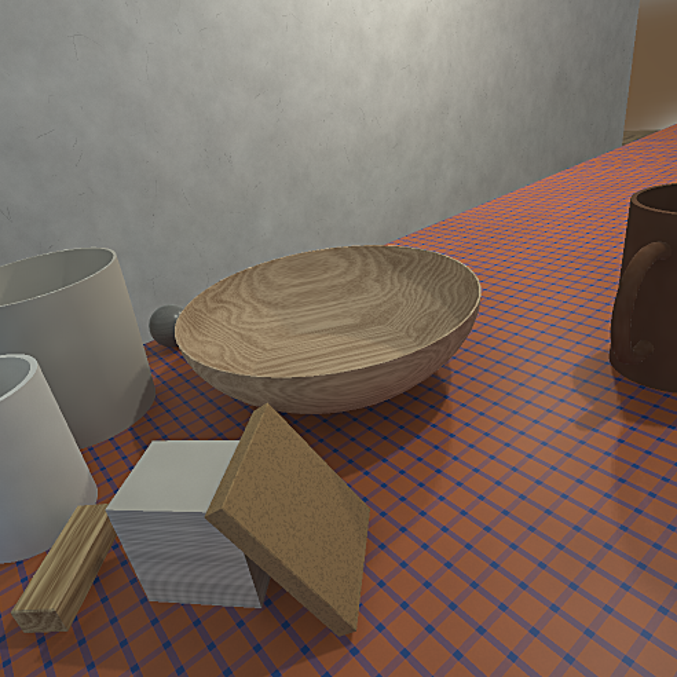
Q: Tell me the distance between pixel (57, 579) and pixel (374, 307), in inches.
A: 12.0 inches
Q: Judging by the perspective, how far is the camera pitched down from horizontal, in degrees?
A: 28 degrees
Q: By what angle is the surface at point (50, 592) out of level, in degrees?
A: 0 degrees
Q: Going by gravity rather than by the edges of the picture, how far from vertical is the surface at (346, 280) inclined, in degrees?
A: 36 degrees
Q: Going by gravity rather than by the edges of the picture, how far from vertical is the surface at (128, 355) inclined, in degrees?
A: 3 degrees
